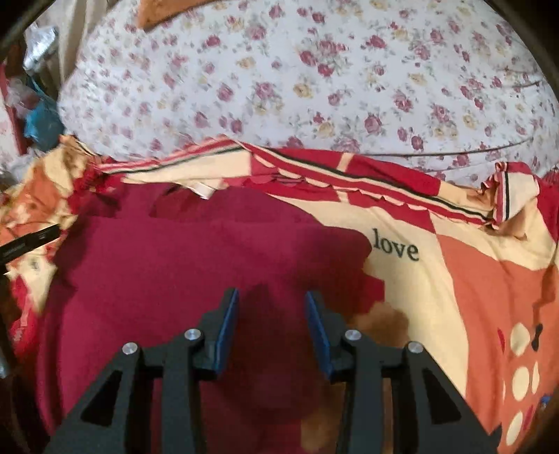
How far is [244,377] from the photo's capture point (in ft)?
0.36

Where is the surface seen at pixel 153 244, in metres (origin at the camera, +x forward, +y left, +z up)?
(0.190, 0.115, -0.006)

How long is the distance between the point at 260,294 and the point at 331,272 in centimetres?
5.3

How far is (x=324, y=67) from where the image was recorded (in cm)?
21.8

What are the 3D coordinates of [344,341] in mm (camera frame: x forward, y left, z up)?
(75, -30, -41)

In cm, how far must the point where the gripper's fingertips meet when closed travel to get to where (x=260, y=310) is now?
1.8

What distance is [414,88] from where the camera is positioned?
19.1 centimetres

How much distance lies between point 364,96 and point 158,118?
13.76 inches

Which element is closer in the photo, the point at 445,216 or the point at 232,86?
the point at 445,216

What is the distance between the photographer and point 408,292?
0.515ft

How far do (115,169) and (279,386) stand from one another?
49.1 cm

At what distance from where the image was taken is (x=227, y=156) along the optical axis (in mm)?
302

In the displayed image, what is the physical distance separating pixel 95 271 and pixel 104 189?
11.95 inches

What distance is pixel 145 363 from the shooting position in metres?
0.06

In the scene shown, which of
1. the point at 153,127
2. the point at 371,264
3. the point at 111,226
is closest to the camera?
the point at 371,264

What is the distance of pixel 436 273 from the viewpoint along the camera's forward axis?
6.32 inches

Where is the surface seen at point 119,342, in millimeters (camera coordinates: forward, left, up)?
(124, 120, -82)

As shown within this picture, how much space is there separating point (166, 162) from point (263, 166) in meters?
0.19

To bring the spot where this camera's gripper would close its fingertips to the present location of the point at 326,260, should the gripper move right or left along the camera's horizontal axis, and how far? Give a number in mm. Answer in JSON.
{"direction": "right", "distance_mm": 40}

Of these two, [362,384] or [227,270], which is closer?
[362,384]

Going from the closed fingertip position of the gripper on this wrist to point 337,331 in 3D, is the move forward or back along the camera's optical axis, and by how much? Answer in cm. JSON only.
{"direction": "back", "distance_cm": 4.6}

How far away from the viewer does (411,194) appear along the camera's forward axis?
0.23m

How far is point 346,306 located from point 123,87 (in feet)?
1.95

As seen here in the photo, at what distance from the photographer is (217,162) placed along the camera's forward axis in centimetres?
30.5

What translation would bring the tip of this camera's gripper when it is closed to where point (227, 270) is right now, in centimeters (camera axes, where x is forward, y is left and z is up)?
(3.4, 3.4, 1.2)

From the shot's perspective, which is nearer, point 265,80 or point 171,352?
point 171,352

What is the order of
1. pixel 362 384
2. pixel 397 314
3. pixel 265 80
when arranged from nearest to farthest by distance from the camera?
1. pixel 362 384
2. pixel 397 314
3. pixel 265 80
